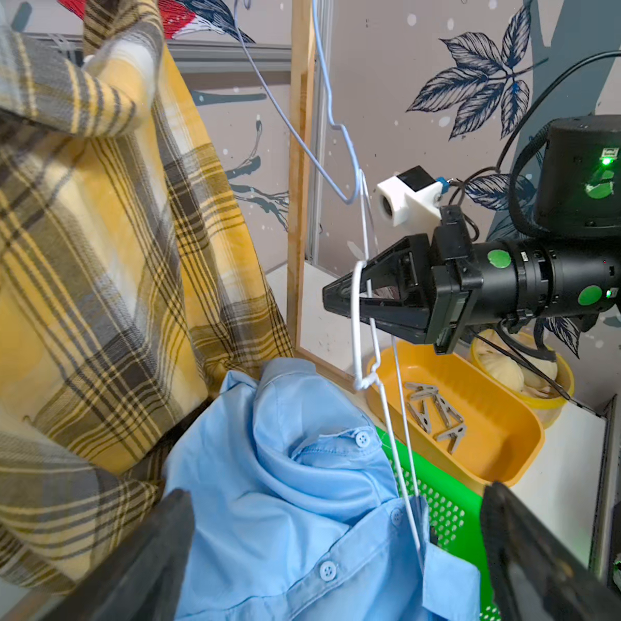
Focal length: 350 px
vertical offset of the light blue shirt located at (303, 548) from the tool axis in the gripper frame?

20.0 cm down

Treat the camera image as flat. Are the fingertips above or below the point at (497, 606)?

above

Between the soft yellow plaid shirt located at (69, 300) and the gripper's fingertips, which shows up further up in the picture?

the soft yellow plaid shirt located at (69, 300)

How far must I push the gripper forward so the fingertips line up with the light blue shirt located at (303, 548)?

10.3 cm

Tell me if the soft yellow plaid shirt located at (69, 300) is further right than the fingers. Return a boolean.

false

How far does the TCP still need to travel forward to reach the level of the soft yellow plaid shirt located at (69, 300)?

11.6 cm

